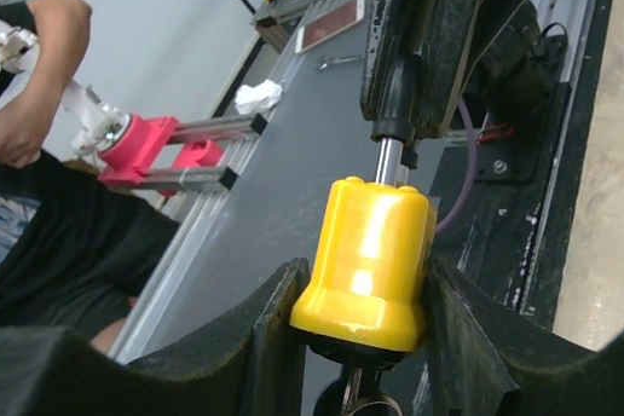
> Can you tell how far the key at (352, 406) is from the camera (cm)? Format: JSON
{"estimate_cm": 11.3}
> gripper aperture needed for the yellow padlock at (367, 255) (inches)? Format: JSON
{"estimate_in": 1.0}
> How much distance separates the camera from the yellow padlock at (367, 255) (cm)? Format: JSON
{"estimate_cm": 11.4}
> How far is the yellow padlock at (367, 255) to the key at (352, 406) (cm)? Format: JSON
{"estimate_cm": 3.3}
